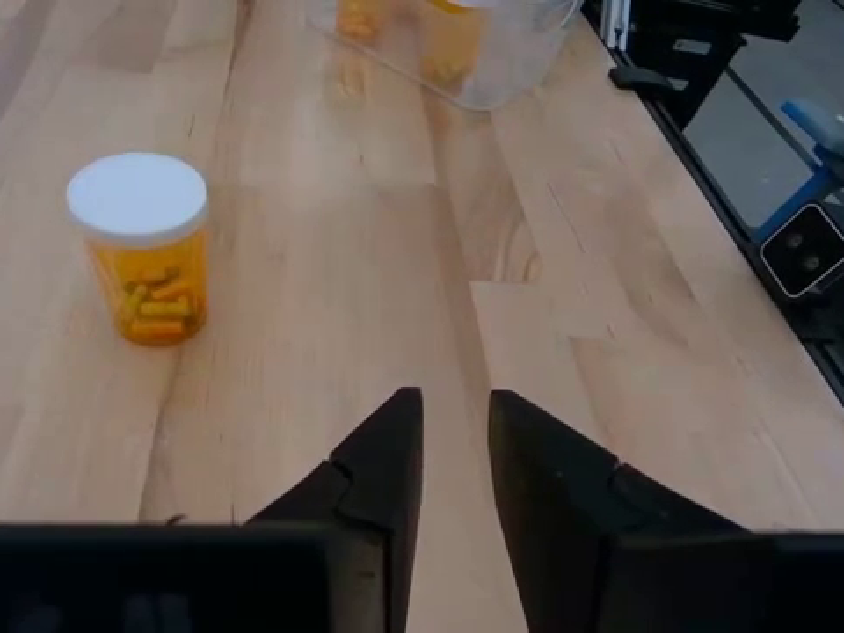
From end to end, how long is the wider bottle (cm)? No need to be exact.
7

